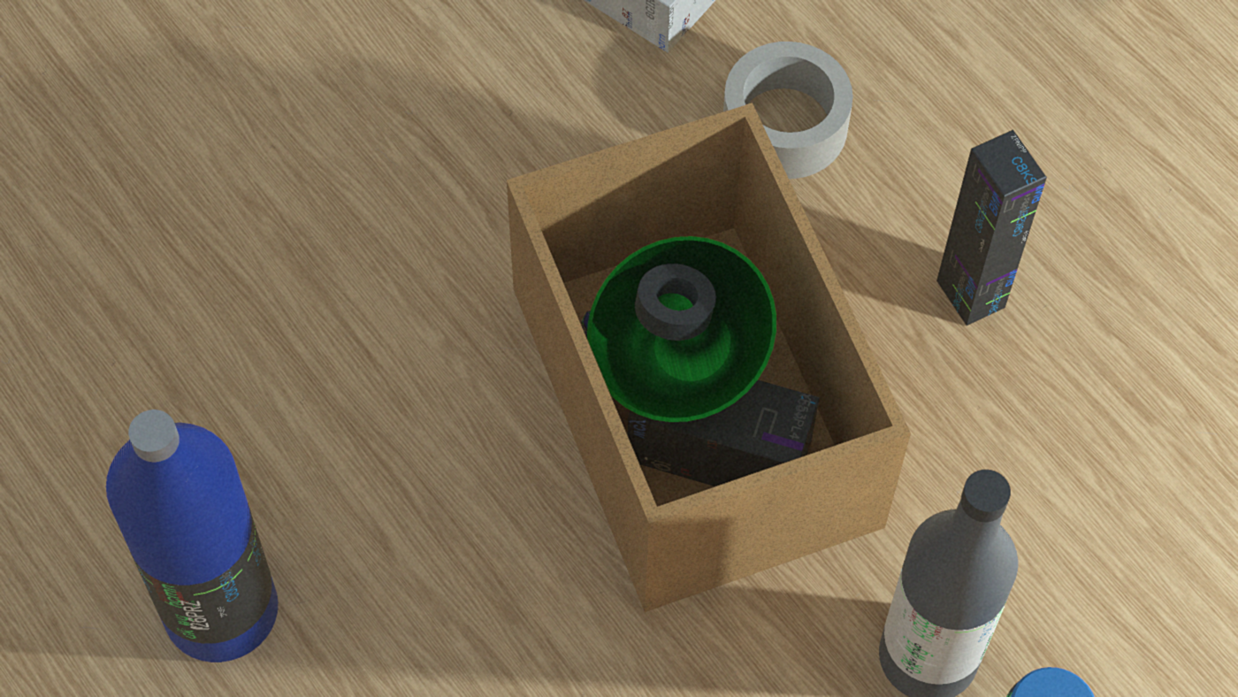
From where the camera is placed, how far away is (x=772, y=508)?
1702mm

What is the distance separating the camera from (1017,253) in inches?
72.15

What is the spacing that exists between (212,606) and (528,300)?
36.2 centimetres

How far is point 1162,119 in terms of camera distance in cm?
200.4

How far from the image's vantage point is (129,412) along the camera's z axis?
1867mm

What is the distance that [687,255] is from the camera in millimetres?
1785

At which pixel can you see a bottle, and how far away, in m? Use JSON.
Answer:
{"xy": [193, 537], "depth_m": 1.568}

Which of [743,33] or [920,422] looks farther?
[743,33]

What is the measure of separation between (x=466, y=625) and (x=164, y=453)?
352 mm

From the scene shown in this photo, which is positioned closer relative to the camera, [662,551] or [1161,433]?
[662,551]

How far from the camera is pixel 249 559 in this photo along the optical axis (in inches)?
65.54

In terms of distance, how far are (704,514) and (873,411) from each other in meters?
0.153

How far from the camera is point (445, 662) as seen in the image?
177.1 cm

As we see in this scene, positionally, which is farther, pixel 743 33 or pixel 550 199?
pixel 743 33

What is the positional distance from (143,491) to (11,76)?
2.004 ft

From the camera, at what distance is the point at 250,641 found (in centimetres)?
175.9

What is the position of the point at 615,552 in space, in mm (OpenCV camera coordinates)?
(-2, 157, 1814)

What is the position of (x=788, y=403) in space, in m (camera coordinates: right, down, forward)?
(0.128, 0.042, 1.783)
